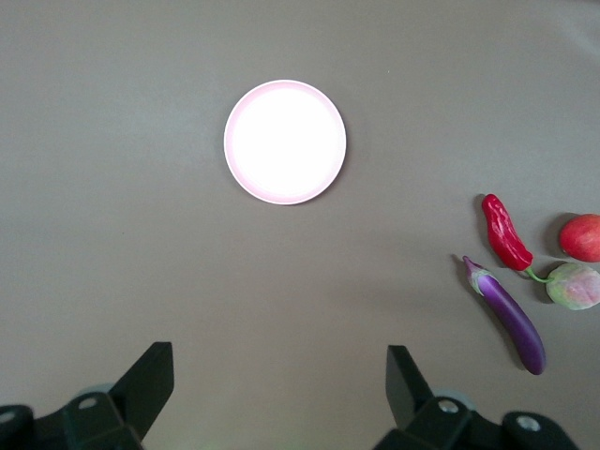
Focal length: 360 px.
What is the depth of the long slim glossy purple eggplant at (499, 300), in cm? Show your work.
Actual size ≈ 21.9 cm
Edge pixels: (475, 263), (544, 368)
Size in pixels = √((544 - 475)² + (368 - 263)²) = 126 px
Distance from the camera = focal length · actual size / size in pixels = 360 · 21.9 / 126 = 62.6 cm
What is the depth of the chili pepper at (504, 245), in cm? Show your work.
Actual size ≈ 4.1 cm
Edge pixels: (495, 251), (518, 237)
Size in pixels = √((518 - 495)² + (251 - 237)²) = 27 px
Distance from the camera = focal length · actual size / size in pixels = 360 · 4.1 / 27 = 54.7 cm
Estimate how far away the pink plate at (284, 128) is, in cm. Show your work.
Actual size ≈ 19.9 cm
Edge pixels: (285, 80), (285, 203)
Size in pixels = 203 - 80 = 123 px
Distance from the camera = focal length · actual size / size in pixels = 360 · 19.9 / 123 = 58.2 cm
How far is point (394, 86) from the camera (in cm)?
59.2
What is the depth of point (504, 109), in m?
0.59
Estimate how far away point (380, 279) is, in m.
0.64
